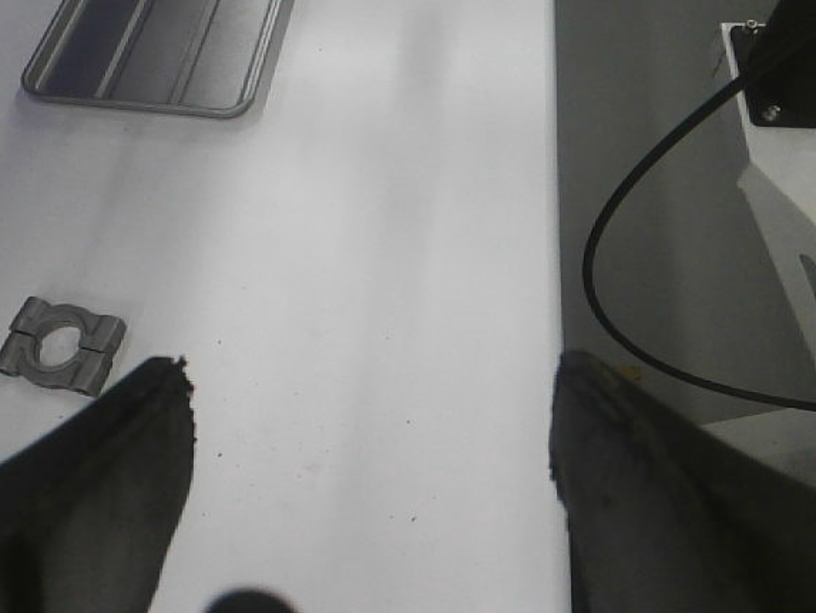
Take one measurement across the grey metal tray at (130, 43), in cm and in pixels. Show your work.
Actual size: about 15.0 cm
Edges: (62, 4), (284, 25)
Size in pixels = sqrt((284 - 62)^2 + (25 - 4)^2) = 223 px
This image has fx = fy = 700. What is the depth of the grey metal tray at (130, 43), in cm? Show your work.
Distance = focal length * actual size / size in pixels = 700 * 15.0 / 223 = 47.1 cm
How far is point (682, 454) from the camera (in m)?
0.080
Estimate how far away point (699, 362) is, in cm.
112.4
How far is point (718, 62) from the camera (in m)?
0.445
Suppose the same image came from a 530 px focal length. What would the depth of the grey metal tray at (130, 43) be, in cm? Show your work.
Distance = focal length * actual size / size in pixels = 530 * 15.0 / 223 = 35.7 cm
